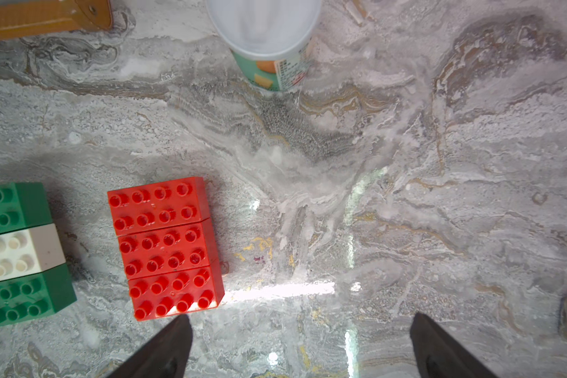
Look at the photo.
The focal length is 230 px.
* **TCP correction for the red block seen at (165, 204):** 101 millimeters left, 9 millimeters up.
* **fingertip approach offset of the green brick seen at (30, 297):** 59 millimeters.
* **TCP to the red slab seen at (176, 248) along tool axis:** 75 millimeters.
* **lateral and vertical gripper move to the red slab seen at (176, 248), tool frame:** 94 millimeters left, 20 millimeters down.
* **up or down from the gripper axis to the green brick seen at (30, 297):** Down.
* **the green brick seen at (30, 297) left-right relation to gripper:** Left.
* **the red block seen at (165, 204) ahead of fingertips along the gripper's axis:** 86 millimeters.
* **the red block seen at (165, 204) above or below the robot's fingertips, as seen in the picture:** Above.
